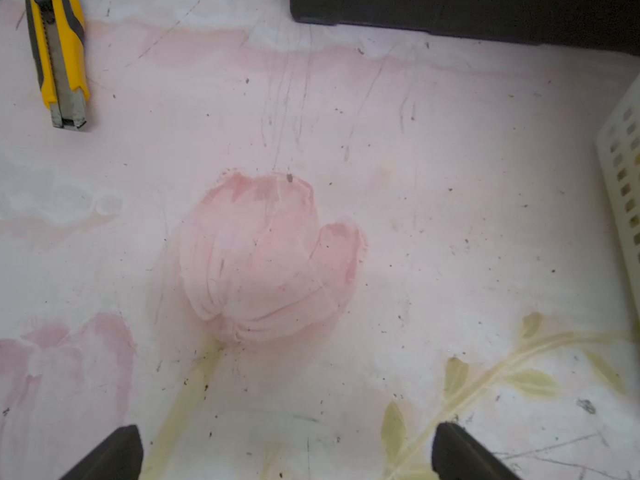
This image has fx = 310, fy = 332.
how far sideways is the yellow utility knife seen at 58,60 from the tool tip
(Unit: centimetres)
16.4 centimetres to the left.
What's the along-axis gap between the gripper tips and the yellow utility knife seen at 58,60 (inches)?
7.8 inches.
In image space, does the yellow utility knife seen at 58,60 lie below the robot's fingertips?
No.
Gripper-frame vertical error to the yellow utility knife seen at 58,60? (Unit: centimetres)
11.2 centimetres up.
